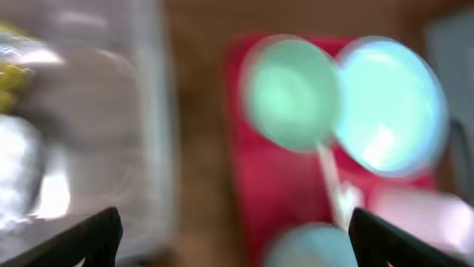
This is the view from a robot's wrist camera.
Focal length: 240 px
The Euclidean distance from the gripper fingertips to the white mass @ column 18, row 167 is 18.8cm.
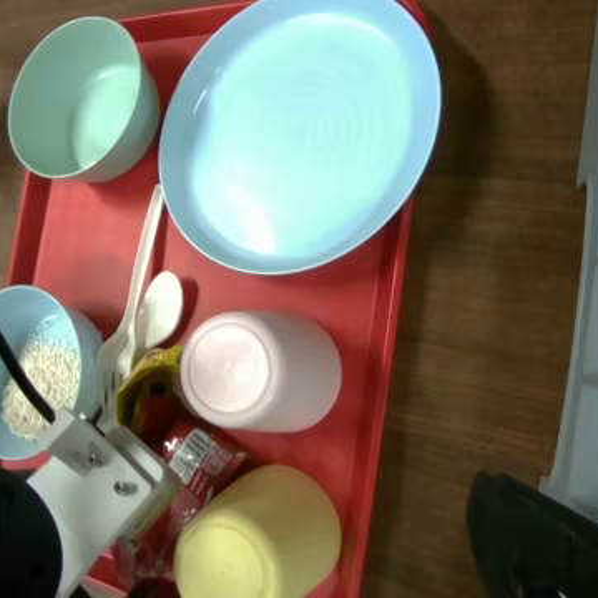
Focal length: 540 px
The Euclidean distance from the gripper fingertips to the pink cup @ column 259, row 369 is 15.9cm.
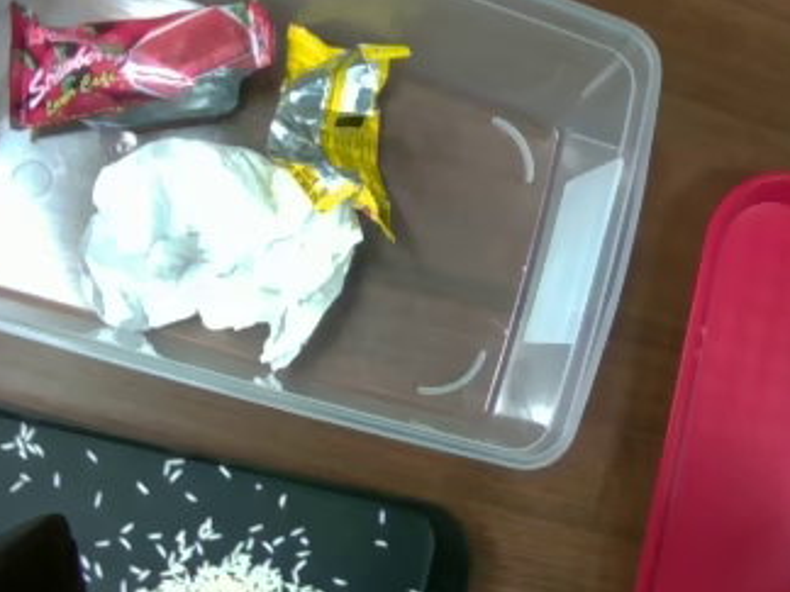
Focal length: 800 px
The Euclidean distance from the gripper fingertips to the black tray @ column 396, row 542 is 29.5cm.
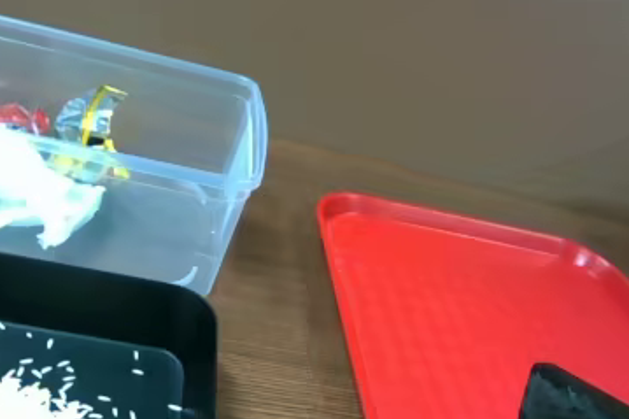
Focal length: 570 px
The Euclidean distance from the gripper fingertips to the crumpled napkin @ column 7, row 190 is 27.9cm.
